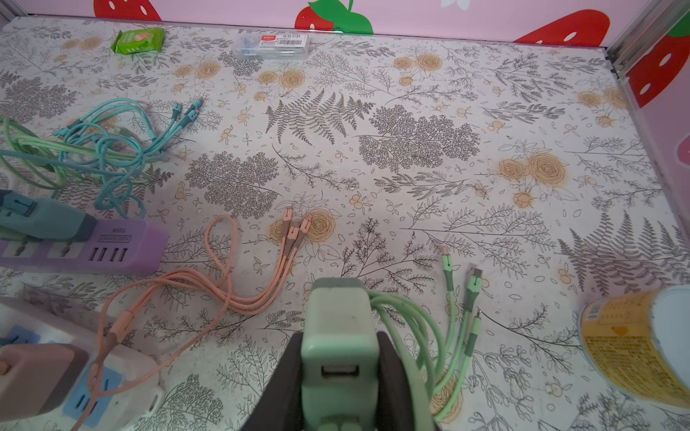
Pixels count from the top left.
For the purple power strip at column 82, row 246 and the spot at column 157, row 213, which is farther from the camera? The spot at column 157, row 213
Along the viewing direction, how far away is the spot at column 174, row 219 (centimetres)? 28.8cm
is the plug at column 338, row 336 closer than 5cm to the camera No
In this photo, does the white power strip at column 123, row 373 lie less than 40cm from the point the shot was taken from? Yes
